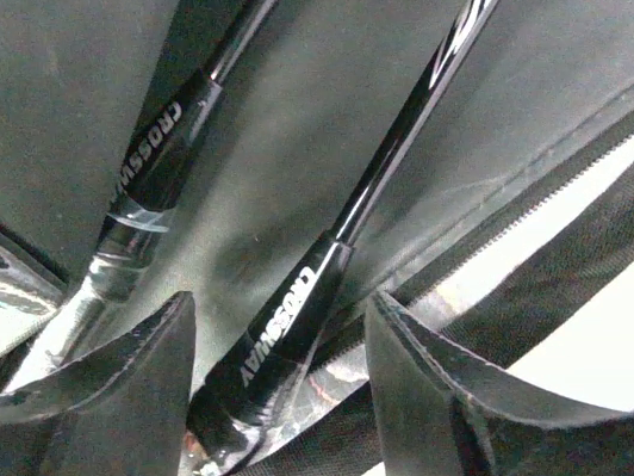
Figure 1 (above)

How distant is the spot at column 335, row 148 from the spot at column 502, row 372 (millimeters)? 84 millimetres
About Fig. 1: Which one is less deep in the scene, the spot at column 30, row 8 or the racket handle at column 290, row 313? the spot at column 30, row 8
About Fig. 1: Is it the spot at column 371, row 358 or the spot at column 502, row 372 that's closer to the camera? the spot at column 502, row 372
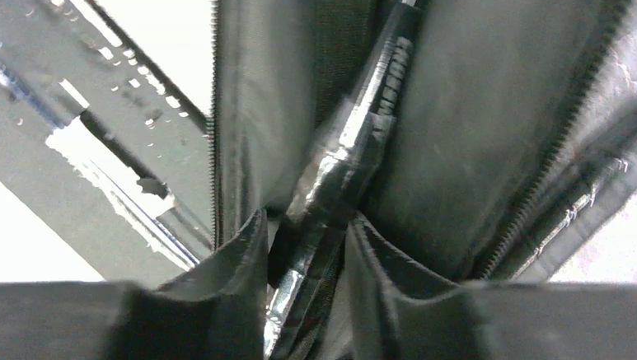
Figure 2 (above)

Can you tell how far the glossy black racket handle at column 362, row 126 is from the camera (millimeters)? 123 millimetres
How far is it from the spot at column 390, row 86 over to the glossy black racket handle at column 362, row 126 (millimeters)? 18 millimetres
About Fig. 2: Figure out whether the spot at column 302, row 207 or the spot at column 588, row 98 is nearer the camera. the spot at column 302, row 207
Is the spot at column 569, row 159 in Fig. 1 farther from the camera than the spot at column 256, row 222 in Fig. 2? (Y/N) Y
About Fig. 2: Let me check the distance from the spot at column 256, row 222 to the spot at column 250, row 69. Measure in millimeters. 64 millimetres
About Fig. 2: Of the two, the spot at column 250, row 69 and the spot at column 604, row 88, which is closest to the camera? the spot at column 250, row 69
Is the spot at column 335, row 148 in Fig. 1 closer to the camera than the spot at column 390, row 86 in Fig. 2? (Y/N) N
